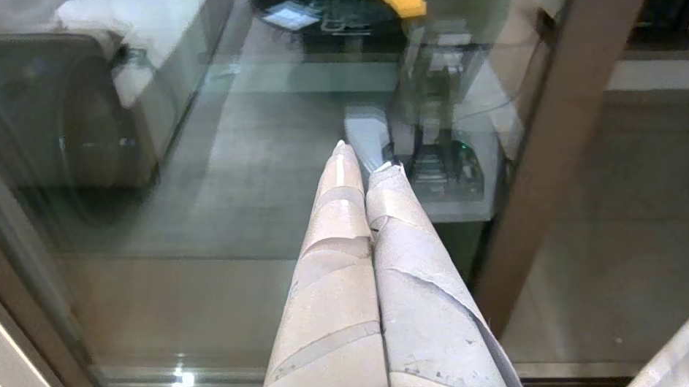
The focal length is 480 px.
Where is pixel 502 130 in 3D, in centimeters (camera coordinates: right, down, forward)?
(21.1, -8.3, 65.0)

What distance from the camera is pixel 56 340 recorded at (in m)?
0.95

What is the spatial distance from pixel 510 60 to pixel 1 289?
934 millimetres

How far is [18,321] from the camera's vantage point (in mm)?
907

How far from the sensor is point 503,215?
733mm

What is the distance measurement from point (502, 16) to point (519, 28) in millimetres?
28

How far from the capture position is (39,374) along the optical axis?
102.2 centimetres

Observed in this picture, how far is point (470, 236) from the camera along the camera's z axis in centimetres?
78.4

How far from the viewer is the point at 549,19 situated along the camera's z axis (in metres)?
0.55

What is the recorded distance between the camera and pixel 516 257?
0.80m

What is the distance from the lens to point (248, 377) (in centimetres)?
108.6

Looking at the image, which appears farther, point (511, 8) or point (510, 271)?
point (510, 271)

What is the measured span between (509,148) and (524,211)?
119mm

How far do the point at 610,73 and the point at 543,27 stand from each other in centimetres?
10.6

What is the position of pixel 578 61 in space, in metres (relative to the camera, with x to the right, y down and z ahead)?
(0.274, -0.154, 0.574)

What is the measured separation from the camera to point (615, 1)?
0.53 meters

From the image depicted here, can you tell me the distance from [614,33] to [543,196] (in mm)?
243

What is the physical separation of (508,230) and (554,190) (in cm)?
9.6

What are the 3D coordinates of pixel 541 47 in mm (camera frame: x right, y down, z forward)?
(227, -168, 566)
